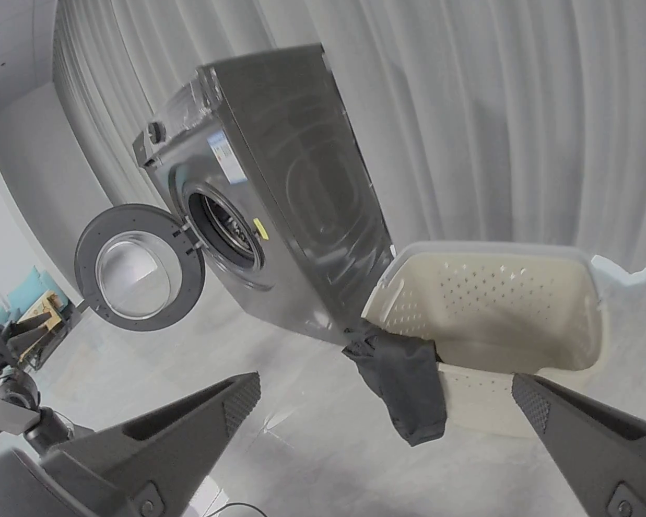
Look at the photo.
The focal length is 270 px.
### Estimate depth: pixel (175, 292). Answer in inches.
36.8in

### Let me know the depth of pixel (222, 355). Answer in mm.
1113mm

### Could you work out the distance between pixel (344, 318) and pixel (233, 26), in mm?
1101mm

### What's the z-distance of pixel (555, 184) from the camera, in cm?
51.7cm

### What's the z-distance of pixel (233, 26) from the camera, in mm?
795mm

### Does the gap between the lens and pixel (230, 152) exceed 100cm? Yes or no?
no

